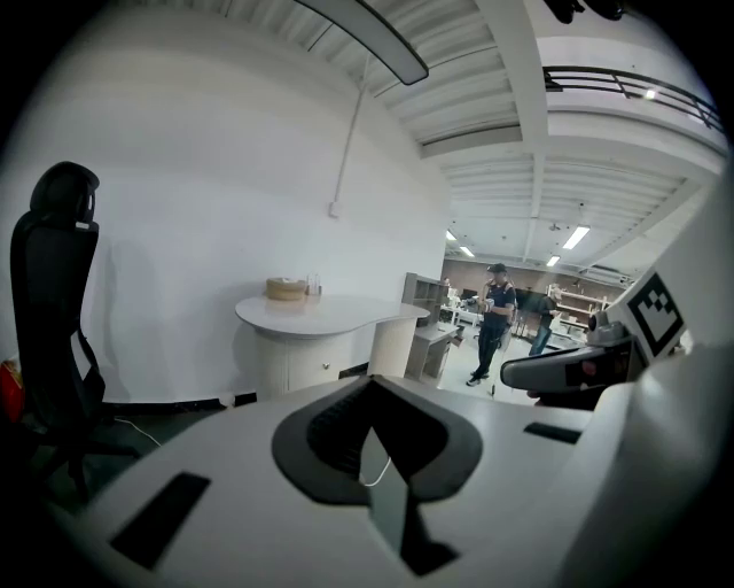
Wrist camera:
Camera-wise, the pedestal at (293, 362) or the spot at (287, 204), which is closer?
The closer one is the pedestal at (293, 362).
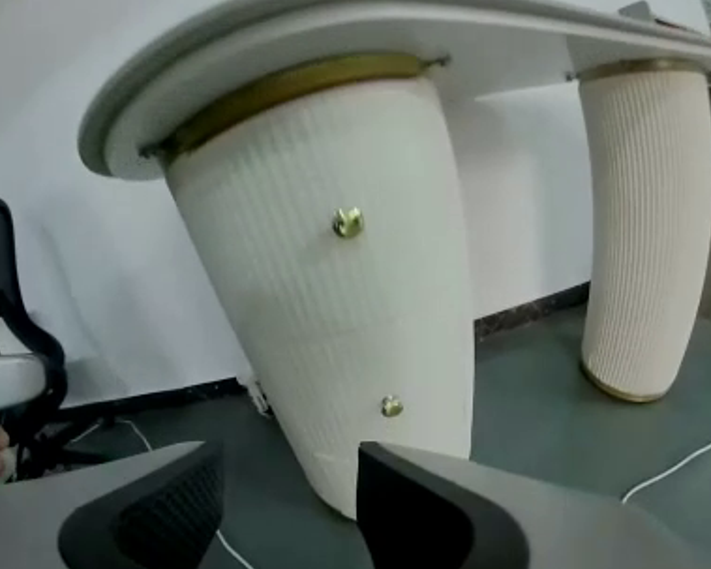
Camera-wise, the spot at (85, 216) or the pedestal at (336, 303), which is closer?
The closer one is the pedestal at (336, 303).
